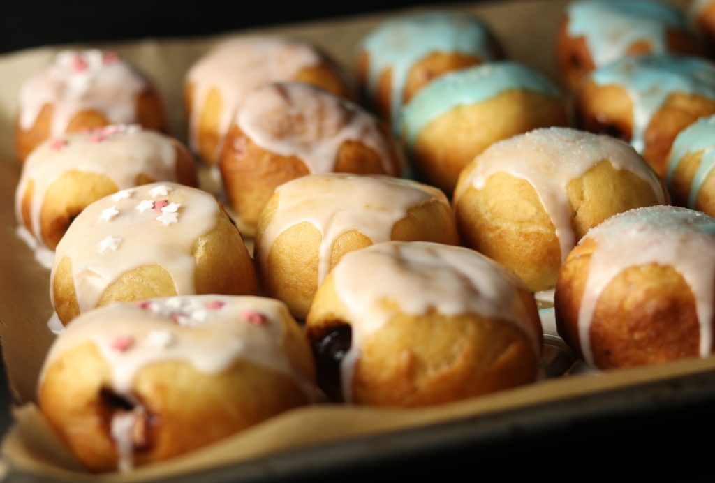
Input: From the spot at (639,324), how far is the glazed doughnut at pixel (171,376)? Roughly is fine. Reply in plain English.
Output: approx 139 mm
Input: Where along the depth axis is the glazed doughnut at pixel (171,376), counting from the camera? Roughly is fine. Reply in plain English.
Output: 358 mm.
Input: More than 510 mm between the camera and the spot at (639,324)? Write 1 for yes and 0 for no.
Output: 0
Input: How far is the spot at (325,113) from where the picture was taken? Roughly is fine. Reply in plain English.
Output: Estimated at 529 mm.
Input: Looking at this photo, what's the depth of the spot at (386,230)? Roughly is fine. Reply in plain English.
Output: It's about 441 mm away.
